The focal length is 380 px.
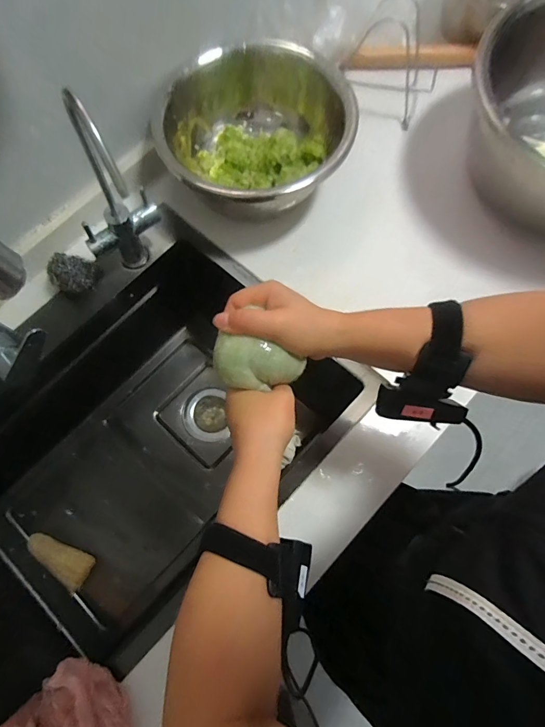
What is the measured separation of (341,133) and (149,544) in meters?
0.713

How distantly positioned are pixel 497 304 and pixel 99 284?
0.493 m

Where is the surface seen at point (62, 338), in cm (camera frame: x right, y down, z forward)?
(-31.4, -3.1, 52.9)

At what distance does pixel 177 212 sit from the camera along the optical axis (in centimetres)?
60.3

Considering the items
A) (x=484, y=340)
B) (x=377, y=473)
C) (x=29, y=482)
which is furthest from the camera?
(x=29, y=482)

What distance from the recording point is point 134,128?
1.886 ft

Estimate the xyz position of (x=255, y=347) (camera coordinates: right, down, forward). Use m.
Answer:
(-0.018, -0.009, 0.322)

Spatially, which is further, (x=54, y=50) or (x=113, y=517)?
(x=113, y=517)

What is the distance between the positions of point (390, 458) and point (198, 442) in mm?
356

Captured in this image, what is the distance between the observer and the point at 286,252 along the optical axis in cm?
60.4

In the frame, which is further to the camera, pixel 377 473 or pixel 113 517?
pixel 113 517

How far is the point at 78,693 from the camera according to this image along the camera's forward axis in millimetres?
325

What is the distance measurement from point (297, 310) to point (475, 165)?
414mm

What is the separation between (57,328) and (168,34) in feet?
1.526

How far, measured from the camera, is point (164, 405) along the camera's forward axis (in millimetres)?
708

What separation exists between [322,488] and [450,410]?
0.186 m

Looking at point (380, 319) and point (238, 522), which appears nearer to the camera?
point (238, 522)

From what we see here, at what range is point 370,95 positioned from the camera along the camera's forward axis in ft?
2.233

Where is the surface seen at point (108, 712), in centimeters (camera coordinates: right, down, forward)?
(-17.1, 36.5, 32.9)

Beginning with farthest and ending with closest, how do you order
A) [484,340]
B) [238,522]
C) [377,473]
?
[377,473] → [484,340] → [238,522]

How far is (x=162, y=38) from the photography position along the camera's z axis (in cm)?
60.6

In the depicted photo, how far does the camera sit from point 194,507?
63.9 cm

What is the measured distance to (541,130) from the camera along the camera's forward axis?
2.303 ft
